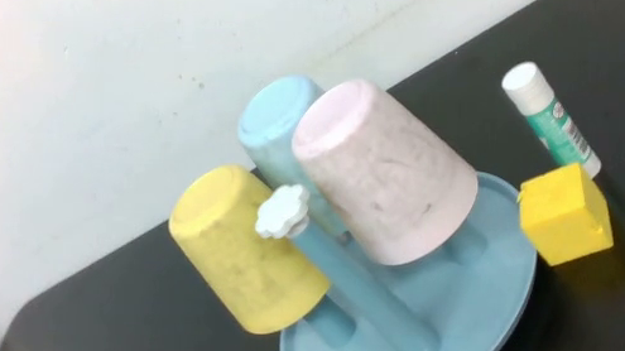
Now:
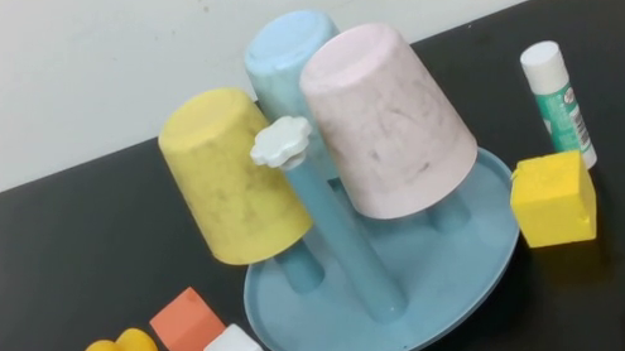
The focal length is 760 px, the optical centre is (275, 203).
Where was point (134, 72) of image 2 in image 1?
[144, 157]
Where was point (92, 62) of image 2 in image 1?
[103, 155]
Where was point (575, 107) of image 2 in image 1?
[567, 120]
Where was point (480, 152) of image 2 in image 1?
[485, 178]
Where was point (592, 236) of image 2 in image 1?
[610, 244]
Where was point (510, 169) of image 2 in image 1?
[517, 191]
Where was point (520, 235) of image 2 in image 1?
[538, 256]
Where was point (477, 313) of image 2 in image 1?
[511, 341]
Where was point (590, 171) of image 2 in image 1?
[595, 179]
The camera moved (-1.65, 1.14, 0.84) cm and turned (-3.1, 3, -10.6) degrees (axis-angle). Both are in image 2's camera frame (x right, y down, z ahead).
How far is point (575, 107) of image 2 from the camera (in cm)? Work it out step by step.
In image 1: (567, 120)
Lens distortion: small
With the camera's turn undone = (567, 120) rotated by (3.1, -3, 10.6) degrees = (538, 131)
Shift in x = 538 − 575 = -37 px
Pixels from centre = 538 − 275 = 263 px
Depth = (focal length × move right − pixels from centre × move ahead) / shift = (760 × (-1.65) − 263 × 0.84) / (-37) = (-1254 − 220.92) / (-37) = -1474.92 / (-37) = 39.9 cm
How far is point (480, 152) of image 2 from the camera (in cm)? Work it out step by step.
In image 1: (485, 178)
Lens distortion: small
With the camera's turn undone = (485, 178) rotated by (3.1, -3, 10.6) degrees = (448, 173)
Shift in x = 448 − 480 = -32 px
Pixels from centre = 448 − 275 = 173 px
Depth = (focal length × move right − pixels from centre × move ahead) / shift = (760 × (-1.65) − 173 × 0.84) / (-32) = (-1254 − 145.32) / (-32) = -1399.32 / (-32) = 43.7 cm
